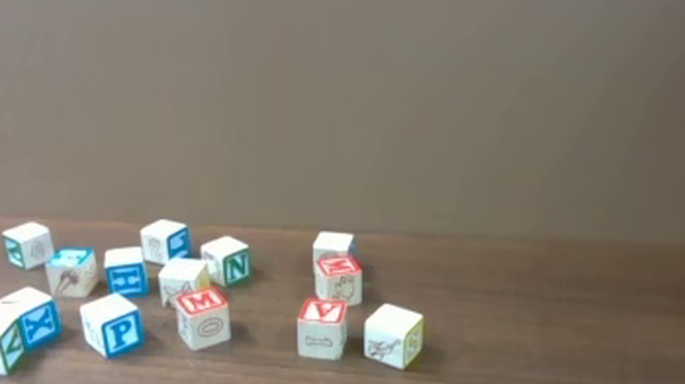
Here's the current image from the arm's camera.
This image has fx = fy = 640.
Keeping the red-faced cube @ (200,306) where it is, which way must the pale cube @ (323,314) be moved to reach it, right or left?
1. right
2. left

2.

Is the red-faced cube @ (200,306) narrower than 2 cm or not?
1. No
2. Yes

1.

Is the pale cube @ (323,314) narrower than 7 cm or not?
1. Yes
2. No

1.

